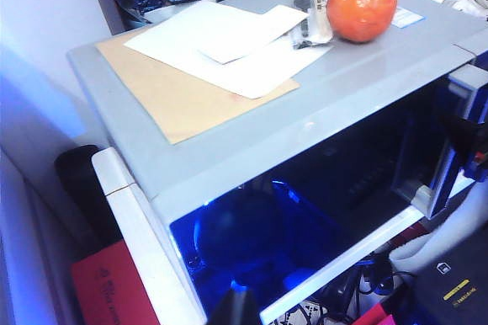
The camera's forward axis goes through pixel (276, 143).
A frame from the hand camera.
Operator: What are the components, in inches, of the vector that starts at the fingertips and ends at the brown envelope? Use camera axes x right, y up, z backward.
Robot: (-3.8, 3.4, -11.7)
